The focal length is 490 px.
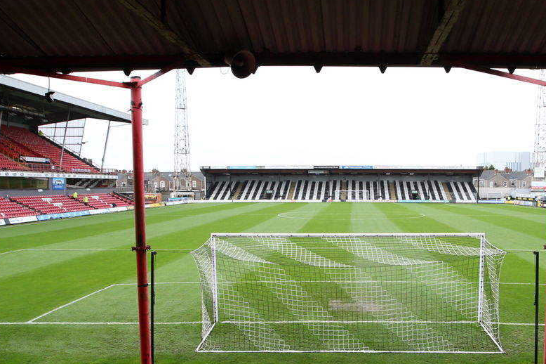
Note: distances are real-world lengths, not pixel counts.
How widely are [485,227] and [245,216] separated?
71.4 feet

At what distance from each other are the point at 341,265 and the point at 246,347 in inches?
354

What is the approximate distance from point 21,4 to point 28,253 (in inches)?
874

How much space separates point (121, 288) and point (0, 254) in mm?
11644

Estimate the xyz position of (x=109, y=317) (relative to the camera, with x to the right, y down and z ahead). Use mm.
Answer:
(-4249, 3686, 13633)

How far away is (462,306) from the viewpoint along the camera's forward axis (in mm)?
13486

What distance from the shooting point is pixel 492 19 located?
5317 mm

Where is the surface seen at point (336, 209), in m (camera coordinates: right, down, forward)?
(7.22, 3.13, 53.96)

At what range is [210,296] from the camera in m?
15.0

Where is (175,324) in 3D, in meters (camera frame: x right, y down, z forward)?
(-2.44, 3.69, 12.83)

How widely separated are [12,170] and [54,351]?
4306cm

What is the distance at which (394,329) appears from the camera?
38.3 ft

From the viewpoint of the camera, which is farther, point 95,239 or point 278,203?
point 278,203

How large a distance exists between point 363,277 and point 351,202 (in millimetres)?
55869

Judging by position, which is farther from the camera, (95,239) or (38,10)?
(95,239)

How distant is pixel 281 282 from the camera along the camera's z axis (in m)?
17.0

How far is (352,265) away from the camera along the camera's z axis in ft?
62.2

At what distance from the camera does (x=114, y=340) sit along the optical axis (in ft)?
38.6

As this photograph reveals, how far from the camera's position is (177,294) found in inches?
628

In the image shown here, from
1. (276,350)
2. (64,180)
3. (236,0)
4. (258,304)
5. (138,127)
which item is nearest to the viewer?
(236,0)

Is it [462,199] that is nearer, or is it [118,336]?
[118,336]

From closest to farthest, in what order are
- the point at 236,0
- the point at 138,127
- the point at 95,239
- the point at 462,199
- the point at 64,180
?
the point at 236,0 < the point at 138,127 < the point at 95,239 < the point at 64,180 < the point at 462,199

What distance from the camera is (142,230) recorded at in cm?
660
